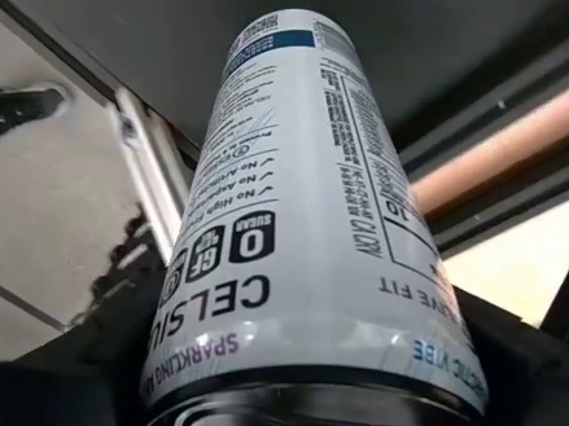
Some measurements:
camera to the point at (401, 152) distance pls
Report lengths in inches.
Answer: Approximately 8.5 inches
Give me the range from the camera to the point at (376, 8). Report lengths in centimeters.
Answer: Approximately 17.8 centimeters
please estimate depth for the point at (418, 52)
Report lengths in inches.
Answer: Approximately 7.4 inches
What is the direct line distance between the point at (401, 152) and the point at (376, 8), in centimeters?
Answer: Approximately 7.0 centimeters
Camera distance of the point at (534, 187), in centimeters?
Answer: Approximately 22.4 centimeters
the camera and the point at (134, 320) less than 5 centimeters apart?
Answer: No
